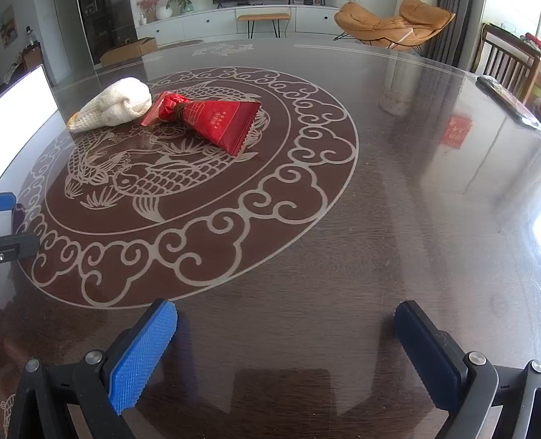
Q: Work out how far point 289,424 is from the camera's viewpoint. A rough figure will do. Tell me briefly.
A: 83 millimeters or so.
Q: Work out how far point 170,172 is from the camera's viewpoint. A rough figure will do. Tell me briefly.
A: 179 millimeters or so.
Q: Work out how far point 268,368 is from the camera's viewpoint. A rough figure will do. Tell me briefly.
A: 100 millimeters or so.
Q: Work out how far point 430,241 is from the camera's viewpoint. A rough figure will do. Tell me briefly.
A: 136 millimeters or so.
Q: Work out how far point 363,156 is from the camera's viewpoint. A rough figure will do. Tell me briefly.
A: 185 millimeters or so.
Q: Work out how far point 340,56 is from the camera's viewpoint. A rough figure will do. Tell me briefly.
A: 347 millimeters or so.
